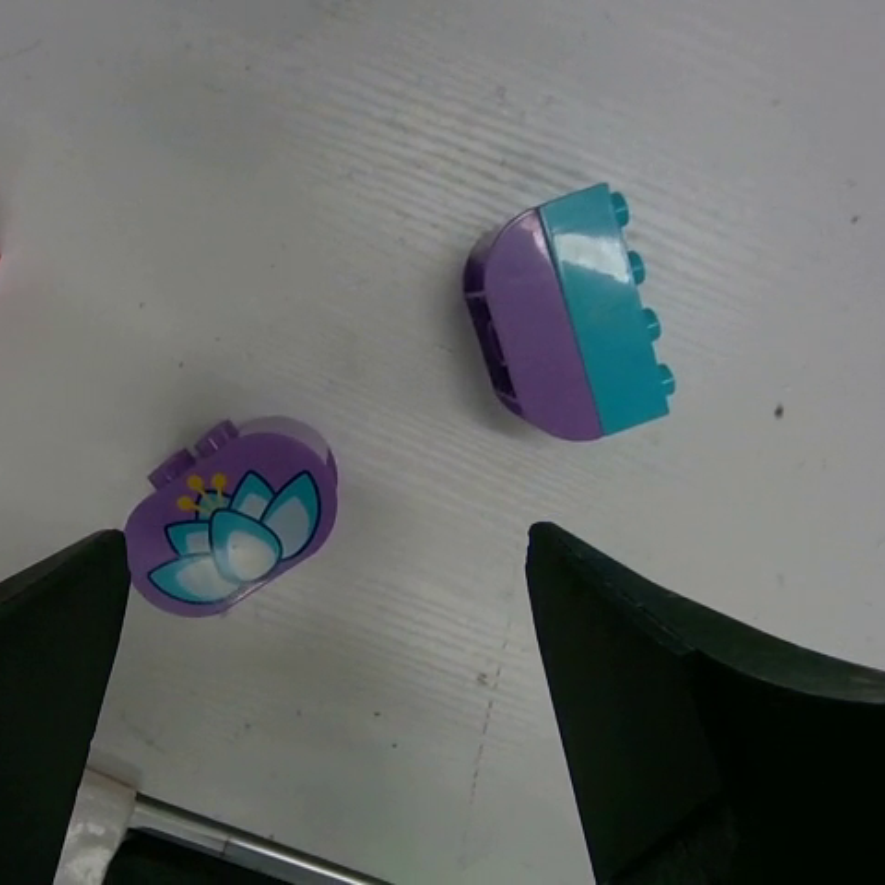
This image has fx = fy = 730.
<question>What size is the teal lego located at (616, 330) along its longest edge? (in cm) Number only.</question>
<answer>6.2</answer>
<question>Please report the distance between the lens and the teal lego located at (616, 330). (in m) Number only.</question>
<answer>0.190</answer>
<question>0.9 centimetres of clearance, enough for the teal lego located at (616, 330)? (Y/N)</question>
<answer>N.</answer>
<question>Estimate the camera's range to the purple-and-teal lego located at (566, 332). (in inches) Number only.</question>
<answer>7.5</answer>
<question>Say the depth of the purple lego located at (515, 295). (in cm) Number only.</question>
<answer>18.8</answer>
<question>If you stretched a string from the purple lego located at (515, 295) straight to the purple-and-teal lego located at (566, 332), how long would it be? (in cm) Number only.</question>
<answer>1.7</answer>
